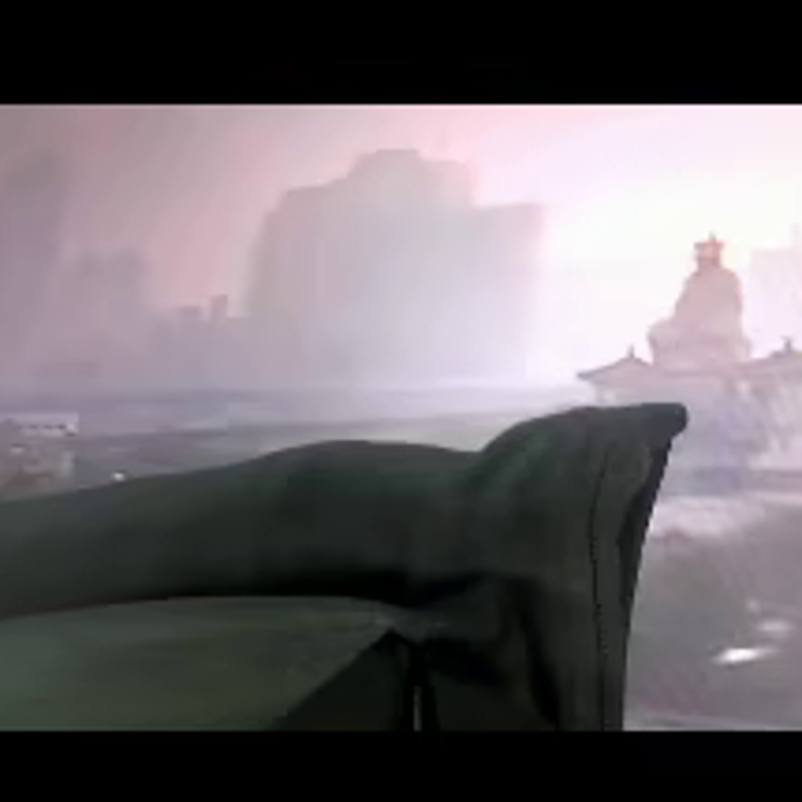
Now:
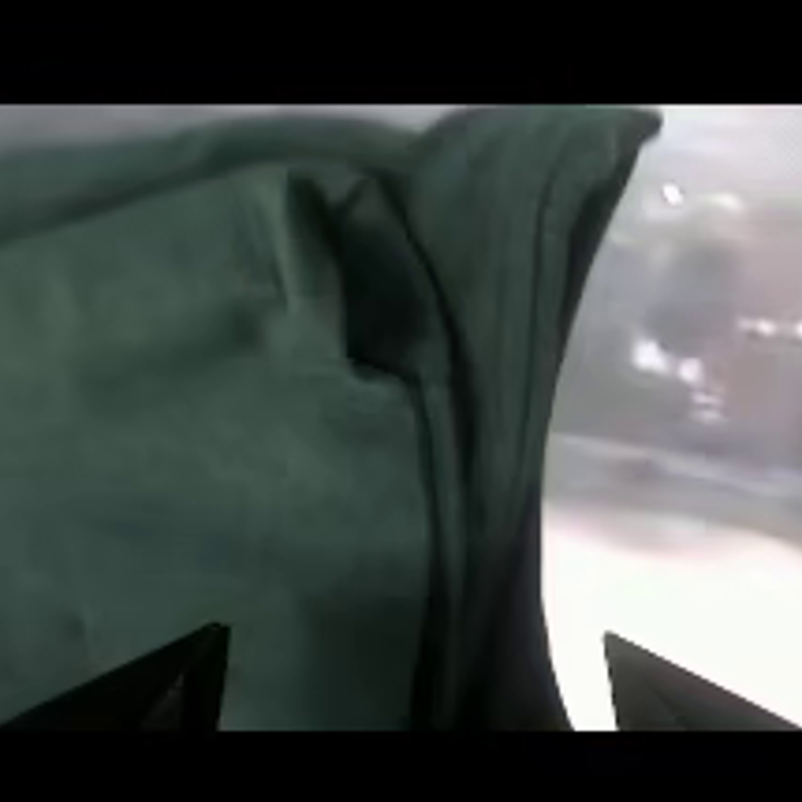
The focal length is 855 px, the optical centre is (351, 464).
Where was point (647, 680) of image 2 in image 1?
on the gripper
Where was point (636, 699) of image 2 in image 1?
on the gripper
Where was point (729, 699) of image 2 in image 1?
on the gripper
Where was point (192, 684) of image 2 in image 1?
on the gripper
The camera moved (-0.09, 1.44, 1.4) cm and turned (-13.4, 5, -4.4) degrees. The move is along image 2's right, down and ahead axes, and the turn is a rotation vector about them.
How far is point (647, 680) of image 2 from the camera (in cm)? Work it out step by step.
Match in image 1: it moves with the camera, so can't triangulate
Depth ≈ 13.6 cm
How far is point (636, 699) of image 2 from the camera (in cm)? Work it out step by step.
Match in image 1: it moves with the camera, so can't triangulate
Depth ≈ 14.1 cm
